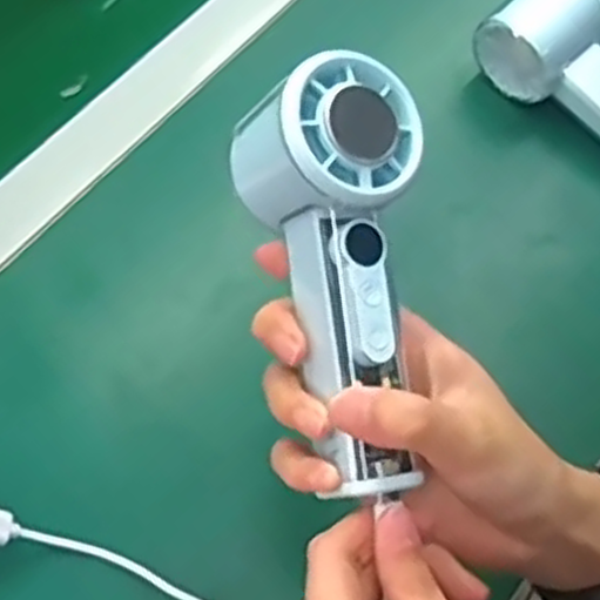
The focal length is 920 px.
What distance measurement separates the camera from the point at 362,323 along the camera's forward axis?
0.32 meters

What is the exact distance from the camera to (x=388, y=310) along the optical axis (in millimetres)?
320

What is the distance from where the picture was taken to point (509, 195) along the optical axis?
51.7cm

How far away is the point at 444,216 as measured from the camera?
1.692 feet

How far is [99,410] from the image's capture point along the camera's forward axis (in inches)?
17.89

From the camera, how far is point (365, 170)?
32.0 centimetres

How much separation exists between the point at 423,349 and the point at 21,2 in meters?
0.62

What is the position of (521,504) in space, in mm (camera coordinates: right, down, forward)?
(78, 71, 326)

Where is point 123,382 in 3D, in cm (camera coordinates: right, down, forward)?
(-8.6, 3.9, 46.0)

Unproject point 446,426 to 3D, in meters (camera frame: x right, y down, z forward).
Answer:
(0.048, 0.041, 0.306)

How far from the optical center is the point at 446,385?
1.094 feet

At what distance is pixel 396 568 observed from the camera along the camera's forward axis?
30.3 centimetres

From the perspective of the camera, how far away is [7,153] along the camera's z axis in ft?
2.86
